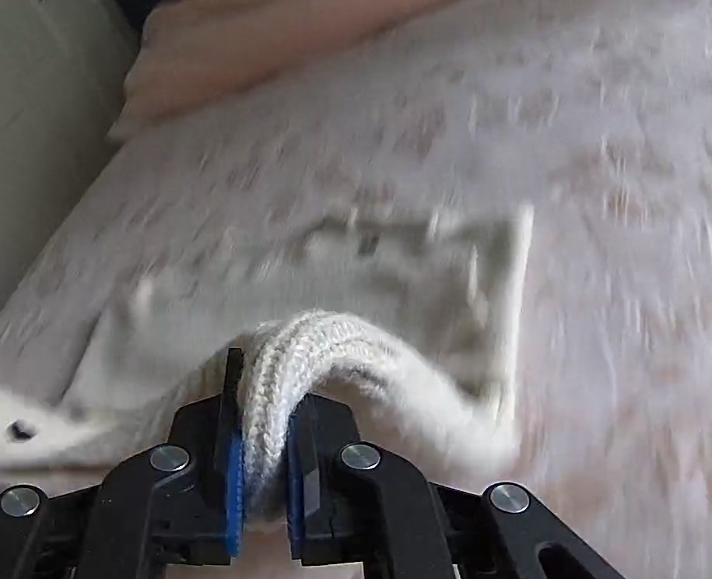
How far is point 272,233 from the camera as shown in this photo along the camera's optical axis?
1.810 ft

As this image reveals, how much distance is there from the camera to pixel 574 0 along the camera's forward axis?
0.725 m

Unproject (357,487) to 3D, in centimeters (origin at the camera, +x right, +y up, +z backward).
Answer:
(0.1, -3.5, -8.0)

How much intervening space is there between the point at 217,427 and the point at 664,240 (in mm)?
388

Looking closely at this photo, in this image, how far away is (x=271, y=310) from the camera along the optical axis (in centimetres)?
45.6

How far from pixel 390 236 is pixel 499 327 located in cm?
16.3

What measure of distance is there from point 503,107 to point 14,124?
154.6 centimetres

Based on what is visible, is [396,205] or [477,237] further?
[396,205]

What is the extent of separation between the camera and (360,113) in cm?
70.0

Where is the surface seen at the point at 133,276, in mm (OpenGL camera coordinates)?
(-306, 15, -617)

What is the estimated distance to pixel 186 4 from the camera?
47.35 inches

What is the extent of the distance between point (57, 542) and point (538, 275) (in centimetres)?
37.7

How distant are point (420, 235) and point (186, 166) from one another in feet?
1.817

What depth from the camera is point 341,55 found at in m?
0.928

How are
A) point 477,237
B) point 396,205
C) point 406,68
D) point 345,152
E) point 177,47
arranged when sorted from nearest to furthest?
point 477,237 < point 396,205 < point 345,152 < point 406,68 < point 177,47

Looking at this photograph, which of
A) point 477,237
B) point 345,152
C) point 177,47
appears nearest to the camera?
point 477,237

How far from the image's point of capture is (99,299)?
611mm

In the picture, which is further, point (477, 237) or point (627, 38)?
point (627, 38)

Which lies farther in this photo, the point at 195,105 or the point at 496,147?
the point at 195,105

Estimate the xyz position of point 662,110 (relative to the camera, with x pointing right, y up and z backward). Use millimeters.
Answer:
(364, 188, -444)

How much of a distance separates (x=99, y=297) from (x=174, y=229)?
0.489 feet

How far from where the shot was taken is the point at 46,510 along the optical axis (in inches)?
2.41

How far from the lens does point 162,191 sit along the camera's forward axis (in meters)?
0.781
